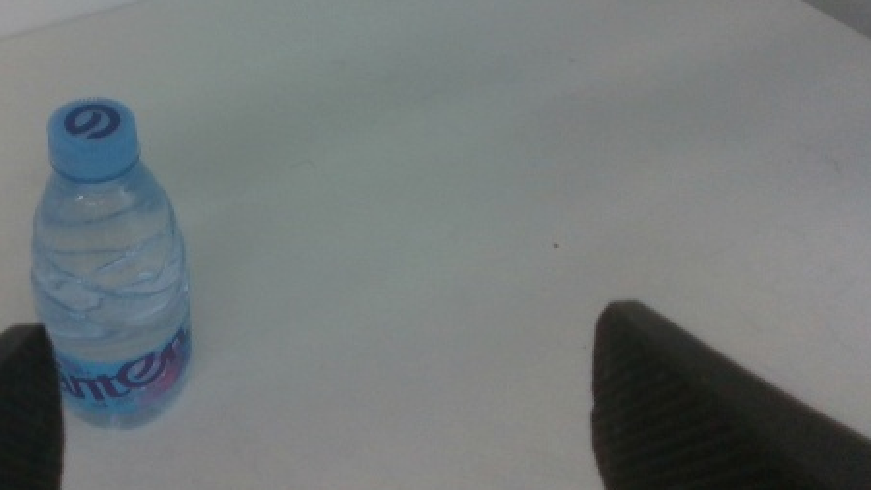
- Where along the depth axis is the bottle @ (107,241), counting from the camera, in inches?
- 13.0 in
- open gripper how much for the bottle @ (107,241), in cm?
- 6.2 cm
